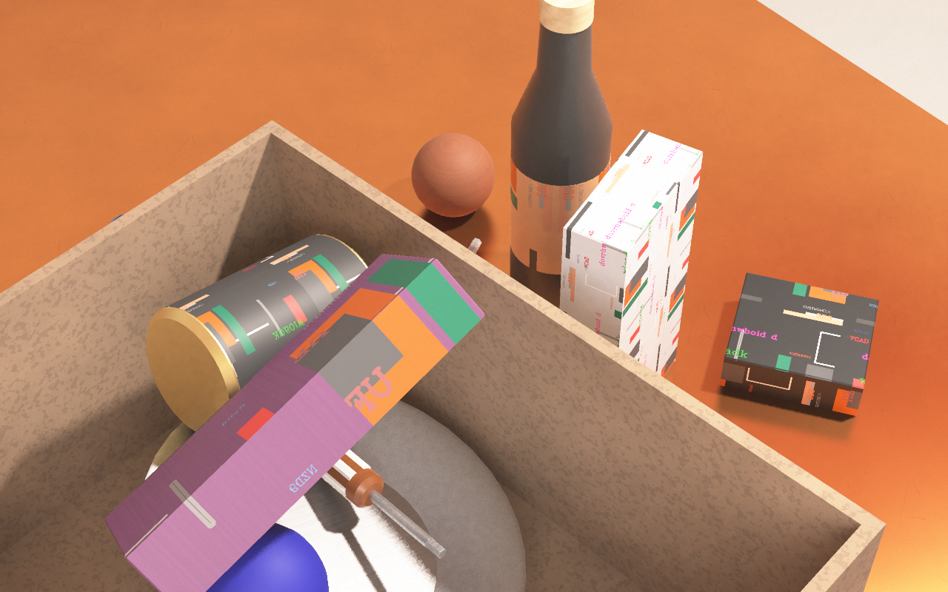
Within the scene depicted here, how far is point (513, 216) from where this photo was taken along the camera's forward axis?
92.0cm

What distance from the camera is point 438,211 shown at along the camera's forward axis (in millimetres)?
1001

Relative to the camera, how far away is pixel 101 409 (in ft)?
2.750

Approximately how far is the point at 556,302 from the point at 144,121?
35.7 cm

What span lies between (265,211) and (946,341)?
434mm

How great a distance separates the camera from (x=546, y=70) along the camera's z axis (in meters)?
0.836

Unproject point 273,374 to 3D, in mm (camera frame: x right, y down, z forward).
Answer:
(-93, 37, 694)

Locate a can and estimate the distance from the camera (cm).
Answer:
(243, 323), 74.0 cm

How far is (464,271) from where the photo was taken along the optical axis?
30.01 inches

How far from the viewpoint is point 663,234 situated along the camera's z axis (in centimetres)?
80.0

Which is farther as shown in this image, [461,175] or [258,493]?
[461,175]

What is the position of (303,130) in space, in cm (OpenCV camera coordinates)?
(-12.5, -12.1, 108.8)

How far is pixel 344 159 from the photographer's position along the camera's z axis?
1066mm

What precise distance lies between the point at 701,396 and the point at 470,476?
17.3cm

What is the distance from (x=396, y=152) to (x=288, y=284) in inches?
12.70

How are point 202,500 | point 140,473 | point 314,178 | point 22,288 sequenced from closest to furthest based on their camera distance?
point 202,500, point 22,288, point 314,178, point 140,473

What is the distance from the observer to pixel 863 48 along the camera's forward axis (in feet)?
7.292
